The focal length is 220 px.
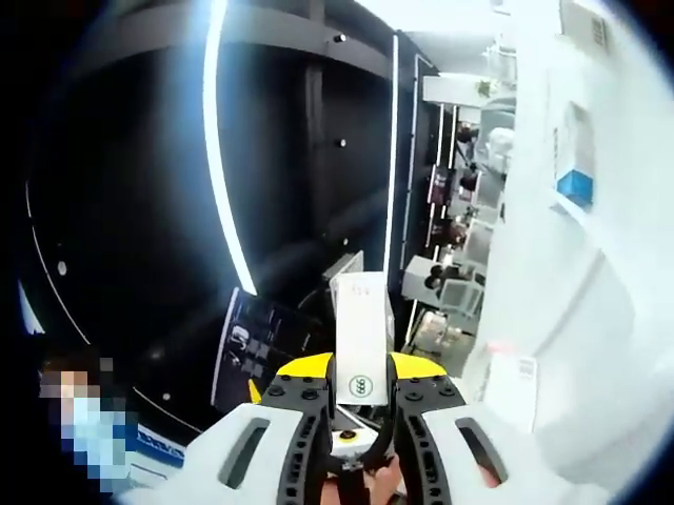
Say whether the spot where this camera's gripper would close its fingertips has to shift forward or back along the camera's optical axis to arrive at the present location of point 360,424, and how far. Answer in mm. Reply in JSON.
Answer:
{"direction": "forward", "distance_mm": 358}

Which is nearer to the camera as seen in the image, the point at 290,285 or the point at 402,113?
the point at 290,285

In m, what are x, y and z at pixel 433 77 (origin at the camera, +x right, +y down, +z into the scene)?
(1.835, -4.565, 4.105)

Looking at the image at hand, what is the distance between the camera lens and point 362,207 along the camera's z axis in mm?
3648

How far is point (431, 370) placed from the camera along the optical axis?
8.6 centimetres

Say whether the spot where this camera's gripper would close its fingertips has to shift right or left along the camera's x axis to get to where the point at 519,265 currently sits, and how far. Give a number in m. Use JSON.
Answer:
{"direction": "right", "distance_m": 0.330}

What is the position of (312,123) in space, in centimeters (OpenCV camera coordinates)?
(-59.5, -161.8, 232.7)

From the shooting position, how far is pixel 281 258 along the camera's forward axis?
100.73 inches

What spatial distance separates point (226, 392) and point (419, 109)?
5907 millimetres

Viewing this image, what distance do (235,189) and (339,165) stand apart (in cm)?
156.0

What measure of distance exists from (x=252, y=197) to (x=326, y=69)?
1979mm

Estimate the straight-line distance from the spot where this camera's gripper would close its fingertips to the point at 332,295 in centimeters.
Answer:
329.1

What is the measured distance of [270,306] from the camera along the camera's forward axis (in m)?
0.737

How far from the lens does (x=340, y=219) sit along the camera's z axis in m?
3.279

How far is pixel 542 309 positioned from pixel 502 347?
0.491 feet

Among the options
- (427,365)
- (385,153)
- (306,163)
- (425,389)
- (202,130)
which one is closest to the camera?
(425,389)

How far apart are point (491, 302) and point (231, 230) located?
1.875 meters

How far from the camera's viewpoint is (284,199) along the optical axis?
93.58 inches

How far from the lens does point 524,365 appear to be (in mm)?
166

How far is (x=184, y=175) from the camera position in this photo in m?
1.298

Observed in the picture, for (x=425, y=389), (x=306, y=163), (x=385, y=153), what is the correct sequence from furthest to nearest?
(x=385, y=153) > (x=306, y=163) > (x=425, y=389)

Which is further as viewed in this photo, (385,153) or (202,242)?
(385,153)

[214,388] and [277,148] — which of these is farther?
[277,148]

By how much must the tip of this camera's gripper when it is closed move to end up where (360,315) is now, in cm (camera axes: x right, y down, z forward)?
(-1.2, -2.3, -0.7)

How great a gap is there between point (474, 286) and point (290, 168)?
8.455 ft

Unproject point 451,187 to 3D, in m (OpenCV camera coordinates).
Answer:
(1.350, -1.031, 3.056)

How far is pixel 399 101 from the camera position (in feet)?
12.233
